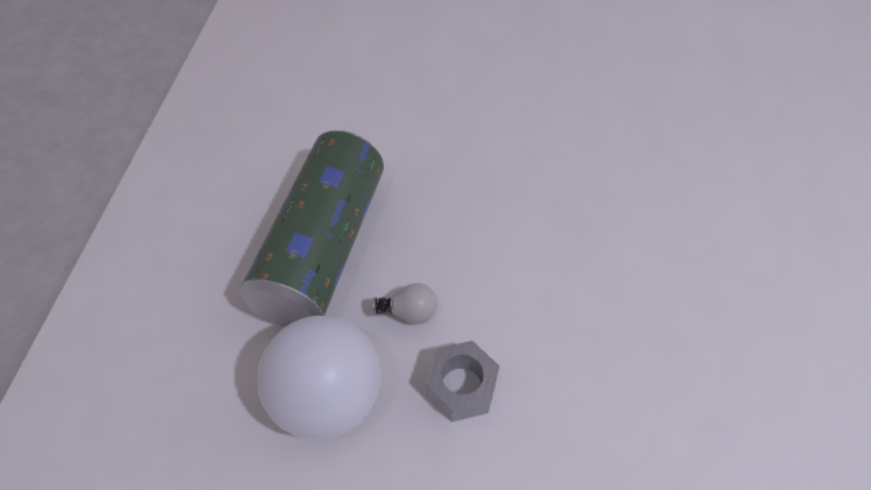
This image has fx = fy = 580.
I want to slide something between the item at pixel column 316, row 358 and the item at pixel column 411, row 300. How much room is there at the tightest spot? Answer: 25mm
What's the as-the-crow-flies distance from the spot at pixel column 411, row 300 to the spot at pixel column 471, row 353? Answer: 49mm
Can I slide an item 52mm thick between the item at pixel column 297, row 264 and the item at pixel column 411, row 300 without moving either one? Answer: No
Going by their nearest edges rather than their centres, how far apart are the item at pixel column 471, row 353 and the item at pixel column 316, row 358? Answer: 26mm
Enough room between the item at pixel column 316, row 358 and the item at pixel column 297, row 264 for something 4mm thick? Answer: Yes
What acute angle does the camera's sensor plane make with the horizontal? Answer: 35 deg
